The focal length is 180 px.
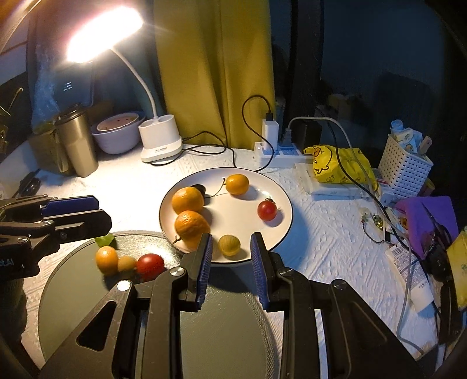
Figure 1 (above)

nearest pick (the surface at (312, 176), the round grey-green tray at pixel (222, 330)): The round grey-green tray at pixel (222, 330)
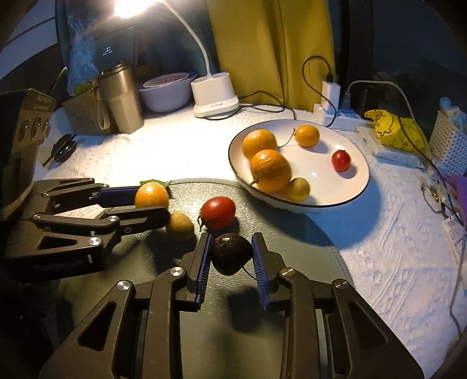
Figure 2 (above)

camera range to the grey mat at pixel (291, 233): 15.6 centimeters
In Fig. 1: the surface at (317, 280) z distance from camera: 17.5 centimeters
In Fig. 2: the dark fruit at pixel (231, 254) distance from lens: 10.5 centimeters
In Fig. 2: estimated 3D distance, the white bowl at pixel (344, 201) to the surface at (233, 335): 14.3 centimeters
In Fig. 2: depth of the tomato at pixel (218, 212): 15.1 centimeters
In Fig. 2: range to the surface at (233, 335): 10.0 centimeters
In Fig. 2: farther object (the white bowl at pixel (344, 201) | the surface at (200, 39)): The surface at (200, 39)
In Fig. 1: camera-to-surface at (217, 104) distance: 35.4 centimeters
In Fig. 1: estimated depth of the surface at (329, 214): 25.4 centimeters
